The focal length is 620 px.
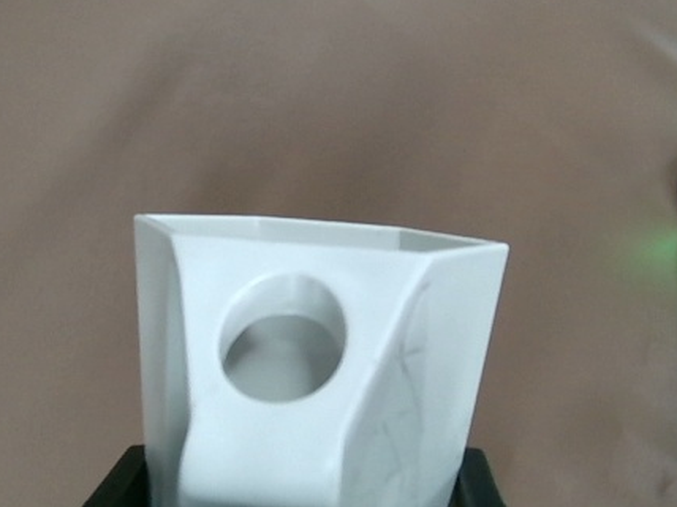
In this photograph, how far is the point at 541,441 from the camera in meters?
0.612

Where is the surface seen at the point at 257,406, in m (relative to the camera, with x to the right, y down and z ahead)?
(-0.017, 0.031, 0.125)

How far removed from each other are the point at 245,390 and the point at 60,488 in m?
0.409

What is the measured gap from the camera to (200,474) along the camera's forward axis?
11.7cm

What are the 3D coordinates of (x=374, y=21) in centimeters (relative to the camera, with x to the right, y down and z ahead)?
(3.8, -25.0, 66.0)

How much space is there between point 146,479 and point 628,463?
630 millimetres

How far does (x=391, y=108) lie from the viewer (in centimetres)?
64.2

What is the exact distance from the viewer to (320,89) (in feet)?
2.035

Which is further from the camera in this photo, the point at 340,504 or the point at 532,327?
the point at 532,327

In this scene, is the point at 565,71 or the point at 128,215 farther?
the point at 565,71

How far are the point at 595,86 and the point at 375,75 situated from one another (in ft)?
0.959

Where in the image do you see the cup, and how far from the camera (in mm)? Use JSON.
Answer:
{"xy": [313, 416], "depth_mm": 124}

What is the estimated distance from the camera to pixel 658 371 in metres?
0.680

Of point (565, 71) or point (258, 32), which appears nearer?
point (258, 32)

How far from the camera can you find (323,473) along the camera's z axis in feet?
0.387

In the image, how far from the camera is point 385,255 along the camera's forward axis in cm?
14.1

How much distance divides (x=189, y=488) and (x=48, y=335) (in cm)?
42.6

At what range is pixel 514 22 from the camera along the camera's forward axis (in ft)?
2.382
